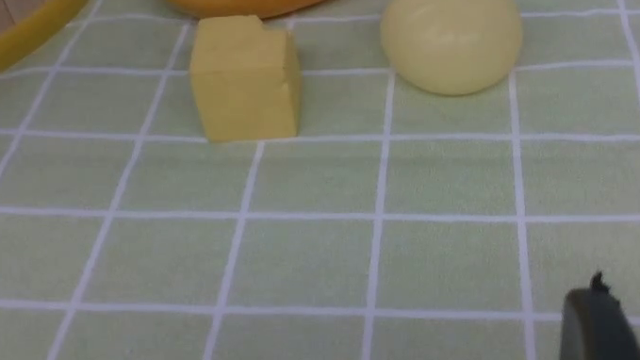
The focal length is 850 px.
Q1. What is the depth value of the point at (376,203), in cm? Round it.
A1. I'd estimate 30 centimetres.

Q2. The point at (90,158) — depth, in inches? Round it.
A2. Roughly 13 inches from the viewpoint.

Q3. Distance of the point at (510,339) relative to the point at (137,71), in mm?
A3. roughly 204 millimetres

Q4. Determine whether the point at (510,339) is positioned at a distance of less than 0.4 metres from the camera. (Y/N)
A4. Y

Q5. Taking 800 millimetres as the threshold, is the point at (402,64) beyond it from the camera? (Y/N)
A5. N

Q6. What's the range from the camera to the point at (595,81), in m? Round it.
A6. The camera is 0.33 metres from the point at (595,81).

